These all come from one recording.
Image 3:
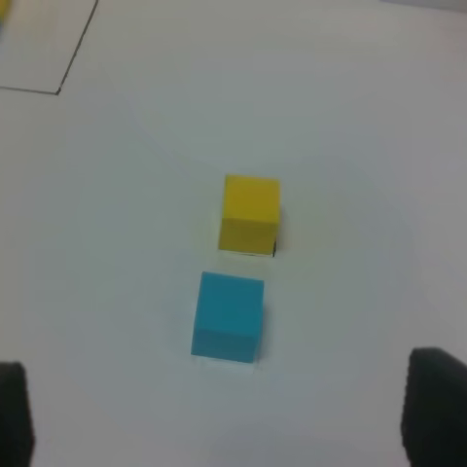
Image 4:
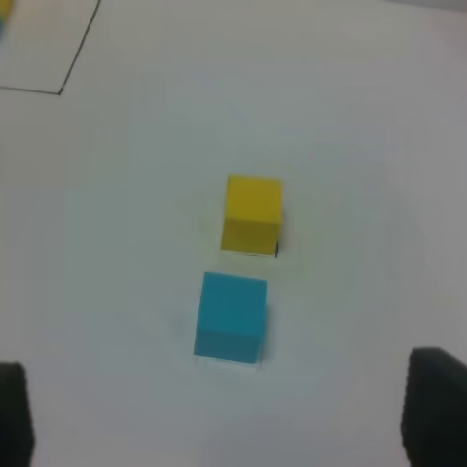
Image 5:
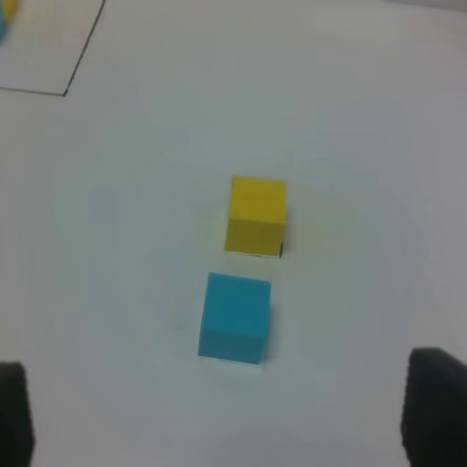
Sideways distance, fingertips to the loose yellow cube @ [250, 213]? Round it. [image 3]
It comes to 5 centimetres to the right.

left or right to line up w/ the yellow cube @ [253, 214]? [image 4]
I'd say right.

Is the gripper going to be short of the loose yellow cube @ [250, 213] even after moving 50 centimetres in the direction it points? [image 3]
No.

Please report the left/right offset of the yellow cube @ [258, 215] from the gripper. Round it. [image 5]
Something like 5 centimetres to the right.

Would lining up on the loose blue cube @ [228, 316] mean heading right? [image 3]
Yes.

